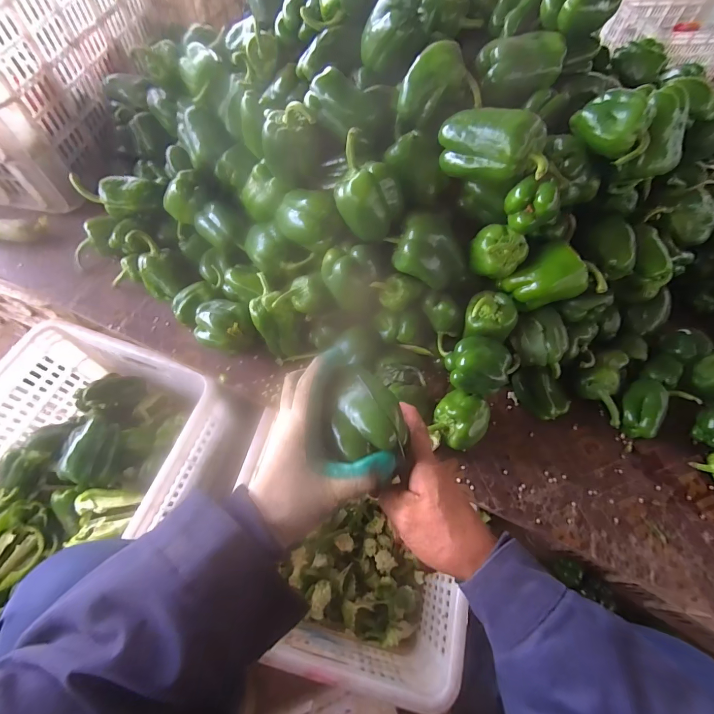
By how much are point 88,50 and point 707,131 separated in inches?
40.75

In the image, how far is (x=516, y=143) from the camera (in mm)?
383

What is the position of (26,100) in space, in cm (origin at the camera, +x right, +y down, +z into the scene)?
(-51.3, -39.8, 56.4)

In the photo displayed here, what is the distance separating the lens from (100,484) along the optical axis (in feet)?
2.065

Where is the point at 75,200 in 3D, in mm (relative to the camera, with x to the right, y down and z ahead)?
(-520, -289, 672)

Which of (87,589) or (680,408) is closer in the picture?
(87,589)

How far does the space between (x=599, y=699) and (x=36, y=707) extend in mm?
343

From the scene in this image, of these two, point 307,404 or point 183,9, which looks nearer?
point 307,404

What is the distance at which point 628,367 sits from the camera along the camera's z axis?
0.549 metres

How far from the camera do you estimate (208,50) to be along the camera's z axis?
0.548m

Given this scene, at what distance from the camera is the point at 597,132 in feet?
1.426

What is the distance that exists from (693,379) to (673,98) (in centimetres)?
38.7

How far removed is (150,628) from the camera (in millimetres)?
244

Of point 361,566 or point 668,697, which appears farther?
point 361,566

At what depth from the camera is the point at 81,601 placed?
25.5 centimetres

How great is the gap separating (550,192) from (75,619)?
0.545m

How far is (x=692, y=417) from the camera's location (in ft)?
1.707

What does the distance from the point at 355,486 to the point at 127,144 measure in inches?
30.86

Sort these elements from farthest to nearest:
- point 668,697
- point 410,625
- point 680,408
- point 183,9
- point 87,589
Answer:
point 183,9 → point 410,625 → point 680,408 → point 87,589 → point 668,697

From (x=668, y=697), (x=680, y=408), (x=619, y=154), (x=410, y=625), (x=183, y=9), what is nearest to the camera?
(x=668, y=697)

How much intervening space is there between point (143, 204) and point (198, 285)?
171mm

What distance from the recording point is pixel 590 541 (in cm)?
44.9

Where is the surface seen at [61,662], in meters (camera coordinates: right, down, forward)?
(-0.187, 0.193, 0.230)
